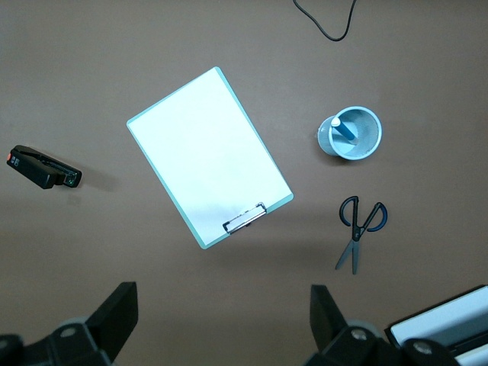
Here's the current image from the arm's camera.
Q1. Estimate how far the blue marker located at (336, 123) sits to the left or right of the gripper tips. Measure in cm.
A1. Right: 16.1 cm.

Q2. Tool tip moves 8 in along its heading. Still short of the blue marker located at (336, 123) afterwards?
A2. Yes.

